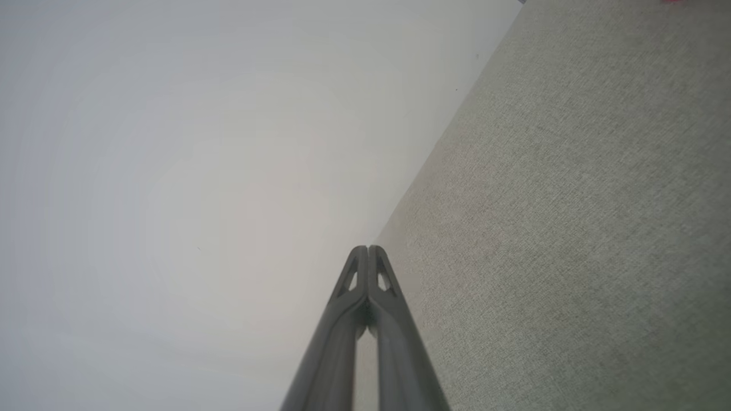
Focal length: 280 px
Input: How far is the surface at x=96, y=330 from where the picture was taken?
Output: approx. 67 centimeters
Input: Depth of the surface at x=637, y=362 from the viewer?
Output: approx. 12 centimeters
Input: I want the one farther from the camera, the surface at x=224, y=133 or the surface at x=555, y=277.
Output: the surface at x=224, y=133
